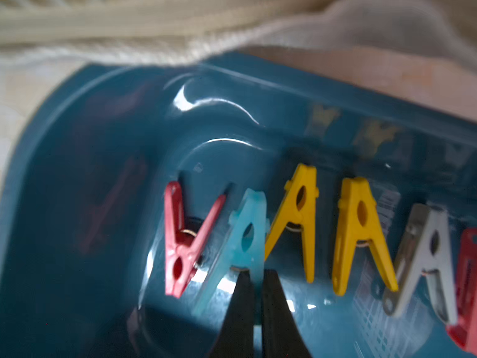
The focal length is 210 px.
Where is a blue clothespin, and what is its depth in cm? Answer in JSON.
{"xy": [242, 250], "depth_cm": 8.5}
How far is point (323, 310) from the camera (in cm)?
11.7
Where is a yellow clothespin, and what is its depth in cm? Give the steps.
Location: (295, 210)
Edge pixels: (273, 221), (315, 223)
Span in pixels = √((315 − 273)² + (223 − 221)²) = 42 px
Physical span ≈ 2.2 cm
Distance from the camera = focal length × physical span ÷ span in pixels = 210 × 2.2 ÷ 42 = 11.0 cm
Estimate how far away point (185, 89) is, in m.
0.074
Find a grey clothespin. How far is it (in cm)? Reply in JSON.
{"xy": [423, 256], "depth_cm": 10.3}
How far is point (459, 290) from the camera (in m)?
0.108
